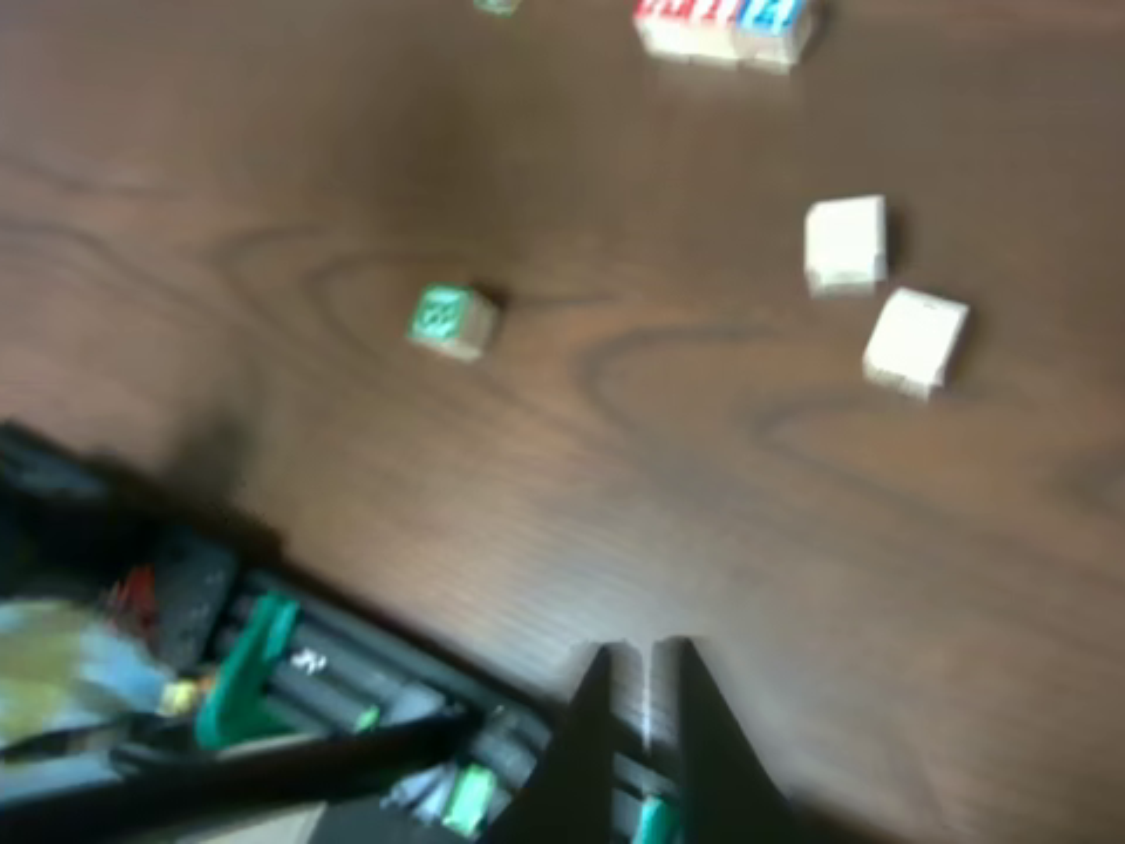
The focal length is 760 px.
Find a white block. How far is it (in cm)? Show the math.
Position in the image: (847, 221)
Opposite edges: (847, 200), (847, 291)
Span in pixels = 291 - 200 = 91 px
Physical span ≈ 4.1 cm
Depth = focal length · physical span / span in pixels = 760 · 4.1 / 91 = 34.2 cm
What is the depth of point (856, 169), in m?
0.383
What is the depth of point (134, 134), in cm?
60.2
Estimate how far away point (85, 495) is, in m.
0.443
